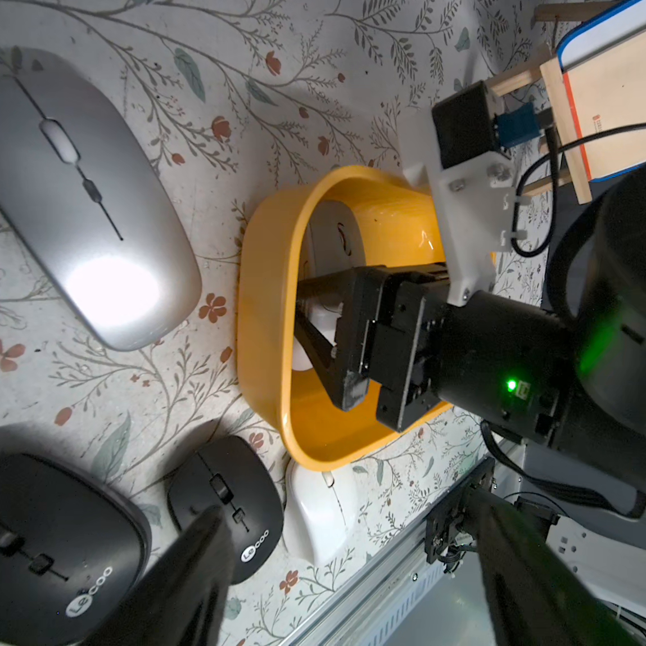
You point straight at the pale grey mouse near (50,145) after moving 110 millimeters to the left and 75 millimeters up.
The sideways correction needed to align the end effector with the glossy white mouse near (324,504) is 19 millimeters to the left.
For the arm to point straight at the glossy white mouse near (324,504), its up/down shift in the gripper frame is 158 millimeters down.
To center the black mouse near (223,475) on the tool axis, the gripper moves 74 millimeters to the left and 92 millimeters down.
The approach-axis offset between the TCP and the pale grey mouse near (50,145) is 86 millimeters.
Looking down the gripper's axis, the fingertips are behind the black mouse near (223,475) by 92 millimeters.
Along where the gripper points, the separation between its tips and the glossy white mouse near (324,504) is 125 millimeters.
